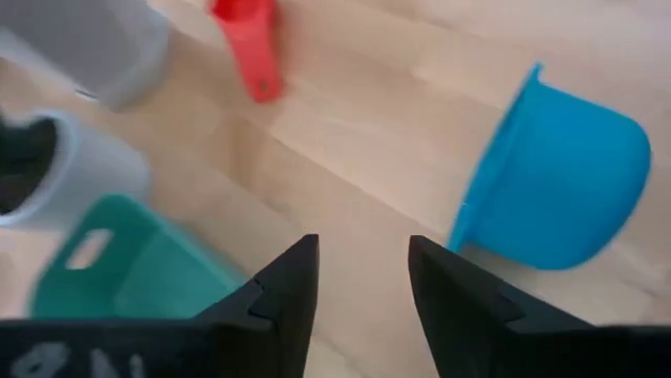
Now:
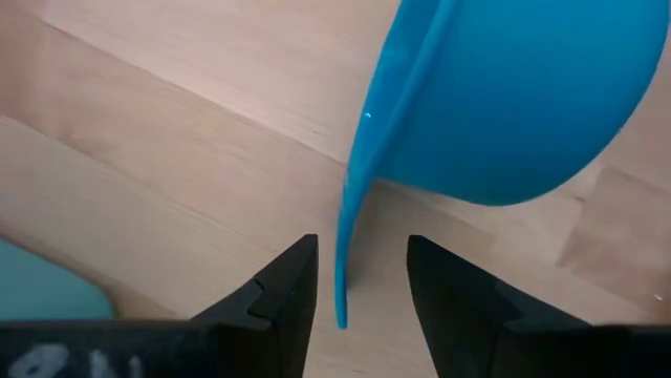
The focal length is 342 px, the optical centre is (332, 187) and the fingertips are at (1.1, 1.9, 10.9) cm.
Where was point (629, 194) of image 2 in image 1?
out of view
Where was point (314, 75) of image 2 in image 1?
[432, 180]
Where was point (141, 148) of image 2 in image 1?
[312, 213]
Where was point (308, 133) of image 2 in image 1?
[425, 217]
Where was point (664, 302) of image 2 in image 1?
out of view
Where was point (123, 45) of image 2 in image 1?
[315, 152]
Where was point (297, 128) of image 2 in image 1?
[418, 214]
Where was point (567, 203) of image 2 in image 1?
[639, 294]
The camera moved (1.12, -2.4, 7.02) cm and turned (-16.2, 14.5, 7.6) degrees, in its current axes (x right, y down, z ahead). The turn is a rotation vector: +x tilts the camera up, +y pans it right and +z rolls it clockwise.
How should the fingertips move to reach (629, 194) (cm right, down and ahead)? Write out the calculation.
In image 1: out of view, so can't triangulate
Depth ≈ 13.5 cm
Right of the camera ≈ 11.9 cm
Down from the camera ≈ 0.3 cm
Offset = (right, down, depth) − fingertips = (11.9, 0.3, 13.5) − (1.1, 1.9, 10.9) = (10.8, -1.6, 2.6) cm
Would the fingertips close on that exact spot? no
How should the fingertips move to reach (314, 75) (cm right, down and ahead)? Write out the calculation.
In image 1: (432, 180)
Lens distortion: small
With the camera's turn undone = (432, 180) rotated by (16.2, -14.5, -7.6) degrees = (337, 74)
Disparity in x = 337 − 314 = 23 px
Pixels from centre = 337 − 332 = 5 px
Depth = (focal length × move right − pixels from centre × move ahead) ÷ disparity = (342 × 1.12 − 5 × 7.02) ÷ 23 = (383.04 − 35.1) ÷ 23 = 347.94 ÷ 23 = 15.1 cm
Right of the camera = (x − centre x) × depth ÷ focal length = (314 − 332) × 15.1 ÷ 342 = -0.8 cm
Down from the camera = (y − centre y) × depth ÷ focal length = (75 − 187) × 15.1 ÷ 342 = -4.9 cm
Offset = (right, down, depth) − fingertips = (-0.8, -4.9, 15.1) − (1.1, 1.9, 10.9) = (-1.9, -6.8, 4.2) cm
Would the fingertips close on that exact spot? no
